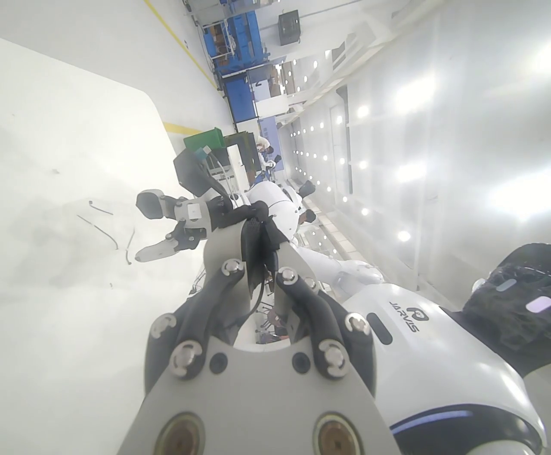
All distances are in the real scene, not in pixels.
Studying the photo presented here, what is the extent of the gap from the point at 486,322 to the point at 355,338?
56.2cm

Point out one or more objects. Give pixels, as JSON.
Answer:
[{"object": "thin black zip tie", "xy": [259, 297]}, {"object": "ties", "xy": [103, 230]}]

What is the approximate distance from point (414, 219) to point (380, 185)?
1.189 metres

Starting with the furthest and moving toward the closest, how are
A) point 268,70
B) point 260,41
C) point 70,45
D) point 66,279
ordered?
point 268,70 → point 260,41 → point 70,45 → point 66,279

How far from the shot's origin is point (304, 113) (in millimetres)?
6454

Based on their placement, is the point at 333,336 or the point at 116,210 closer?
the point at 333,336

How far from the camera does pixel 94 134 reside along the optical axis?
0.397m

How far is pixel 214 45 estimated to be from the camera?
467.0 cm

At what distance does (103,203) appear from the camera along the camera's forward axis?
38.1 cm

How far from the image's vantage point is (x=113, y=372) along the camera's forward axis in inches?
12.64

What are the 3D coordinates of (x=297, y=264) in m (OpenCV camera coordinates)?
(0.018, 0.021, 0.104)

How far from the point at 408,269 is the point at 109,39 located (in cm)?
657.7

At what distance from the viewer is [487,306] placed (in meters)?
0.408

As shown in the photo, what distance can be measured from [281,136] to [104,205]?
23.342 ft

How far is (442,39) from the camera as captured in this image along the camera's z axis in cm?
328.1

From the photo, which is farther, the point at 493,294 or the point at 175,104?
the point at 175,104

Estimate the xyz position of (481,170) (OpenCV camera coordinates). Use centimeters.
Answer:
(361.3, -92.7, 319.9)

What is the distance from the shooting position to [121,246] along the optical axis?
0.399 metres
